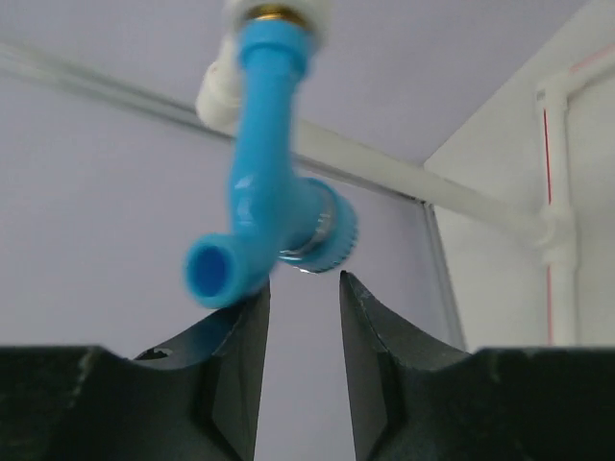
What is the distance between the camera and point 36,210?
0.432 m

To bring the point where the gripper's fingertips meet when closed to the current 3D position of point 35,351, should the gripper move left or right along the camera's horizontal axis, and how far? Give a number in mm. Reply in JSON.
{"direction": "left", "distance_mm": 24}

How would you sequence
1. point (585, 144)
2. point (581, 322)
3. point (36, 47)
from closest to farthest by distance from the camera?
point (581, 322) → point (585, 144) → point (36, 47)

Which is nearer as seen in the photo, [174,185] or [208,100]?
[208,100]

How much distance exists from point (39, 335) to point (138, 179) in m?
0.222

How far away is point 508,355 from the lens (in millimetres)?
35

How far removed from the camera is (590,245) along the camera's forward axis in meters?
0.379

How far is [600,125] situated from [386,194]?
330 millimetres

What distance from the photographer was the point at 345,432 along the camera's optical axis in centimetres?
44.0

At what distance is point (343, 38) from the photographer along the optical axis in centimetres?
48.4

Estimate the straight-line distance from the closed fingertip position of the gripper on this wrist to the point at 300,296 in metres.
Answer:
0.362

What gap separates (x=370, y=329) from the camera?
0.298ft

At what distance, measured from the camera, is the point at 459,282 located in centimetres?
54.0

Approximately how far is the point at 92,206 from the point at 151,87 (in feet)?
0.666

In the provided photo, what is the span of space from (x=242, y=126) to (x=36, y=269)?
0.386 metres

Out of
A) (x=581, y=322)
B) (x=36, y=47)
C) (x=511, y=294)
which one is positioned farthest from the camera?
(x=36, y=47)

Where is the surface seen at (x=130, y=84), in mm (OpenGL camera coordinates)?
(-254, 228, -541)

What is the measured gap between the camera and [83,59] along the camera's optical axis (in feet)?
1.680

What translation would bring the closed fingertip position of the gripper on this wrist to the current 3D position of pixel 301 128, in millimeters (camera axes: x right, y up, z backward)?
(-2, 101, -129)

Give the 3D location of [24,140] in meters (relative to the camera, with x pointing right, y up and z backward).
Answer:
(-0.353, 0.128, -0.471)

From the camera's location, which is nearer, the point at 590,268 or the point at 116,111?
the point at 590,268

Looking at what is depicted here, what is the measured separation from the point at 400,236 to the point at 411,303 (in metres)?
0.120

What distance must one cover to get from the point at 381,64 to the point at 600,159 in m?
0.285

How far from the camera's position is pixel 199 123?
1.883 ft

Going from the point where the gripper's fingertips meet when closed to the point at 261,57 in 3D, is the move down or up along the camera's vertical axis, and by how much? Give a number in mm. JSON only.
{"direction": "up", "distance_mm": 81}

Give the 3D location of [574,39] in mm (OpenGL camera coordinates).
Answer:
(315, 239, -438)

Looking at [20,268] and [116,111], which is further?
[116,111]
